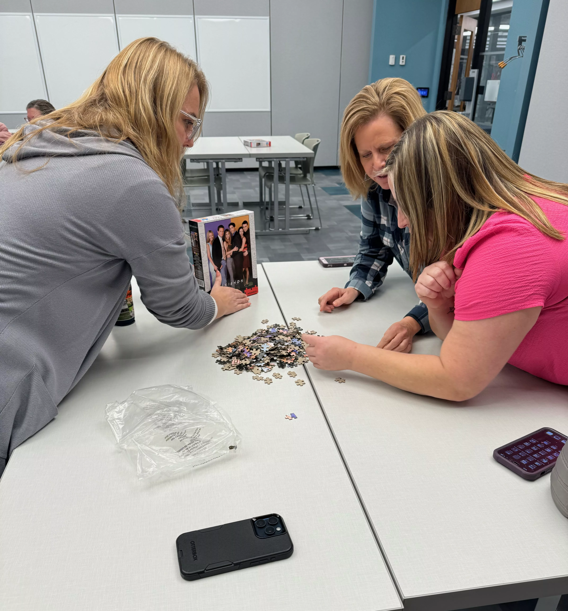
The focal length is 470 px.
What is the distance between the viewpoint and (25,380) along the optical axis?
3.36 feet

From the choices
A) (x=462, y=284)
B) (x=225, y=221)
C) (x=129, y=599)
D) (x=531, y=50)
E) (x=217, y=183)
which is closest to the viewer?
(x=129, y=599)

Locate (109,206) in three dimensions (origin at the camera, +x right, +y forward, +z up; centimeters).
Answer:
(-40, 107, 23)

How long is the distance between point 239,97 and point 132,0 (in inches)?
85.3

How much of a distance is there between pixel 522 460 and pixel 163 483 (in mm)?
719

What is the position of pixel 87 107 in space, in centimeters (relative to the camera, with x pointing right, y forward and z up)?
(-51, 122, 51)

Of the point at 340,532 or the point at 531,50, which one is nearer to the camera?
the point at 340,532

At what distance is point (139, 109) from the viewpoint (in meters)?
1.20

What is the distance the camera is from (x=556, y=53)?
355 cm

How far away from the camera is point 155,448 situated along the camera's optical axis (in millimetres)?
980

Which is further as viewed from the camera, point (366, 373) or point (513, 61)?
point (513, 61)

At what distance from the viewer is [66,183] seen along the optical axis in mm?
1046

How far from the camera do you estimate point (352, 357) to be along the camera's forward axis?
1.22 m

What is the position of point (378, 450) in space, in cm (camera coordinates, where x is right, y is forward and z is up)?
(20, 99, -31)

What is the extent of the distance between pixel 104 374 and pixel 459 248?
3.20ft

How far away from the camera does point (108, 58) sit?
7.73 metres

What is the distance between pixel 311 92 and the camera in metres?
8.38

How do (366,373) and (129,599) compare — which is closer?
(129,599)

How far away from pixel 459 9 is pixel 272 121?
135 inches

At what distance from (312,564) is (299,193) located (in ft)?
22.3

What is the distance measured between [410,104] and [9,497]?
1.52 metres

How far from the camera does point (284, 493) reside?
0.89 metres

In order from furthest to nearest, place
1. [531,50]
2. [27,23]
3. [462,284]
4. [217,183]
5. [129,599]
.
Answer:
1. [27,23]
2. [217,183]
3. [531,50]
4. [462,284]
5. [129,599]
